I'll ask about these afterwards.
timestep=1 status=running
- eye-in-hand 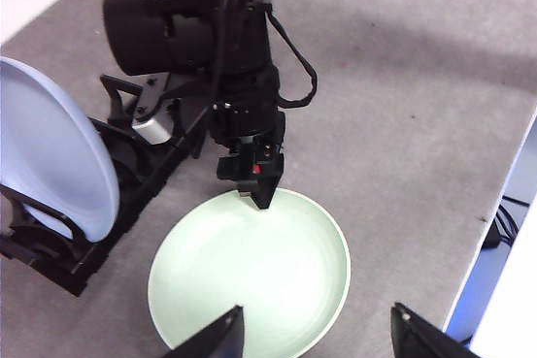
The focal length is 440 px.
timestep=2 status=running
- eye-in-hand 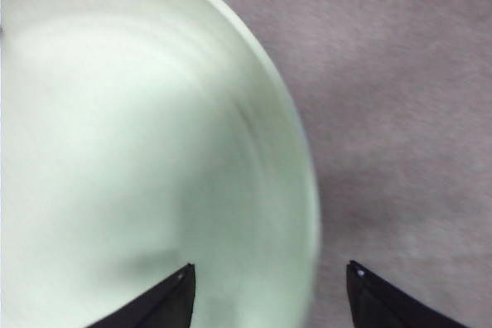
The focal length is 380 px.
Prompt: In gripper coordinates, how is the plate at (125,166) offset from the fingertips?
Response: Left by 6.7 cm / up by 2.5 cm / forward by 5.3 cm

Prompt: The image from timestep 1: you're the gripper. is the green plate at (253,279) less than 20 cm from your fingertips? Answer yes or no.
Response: No

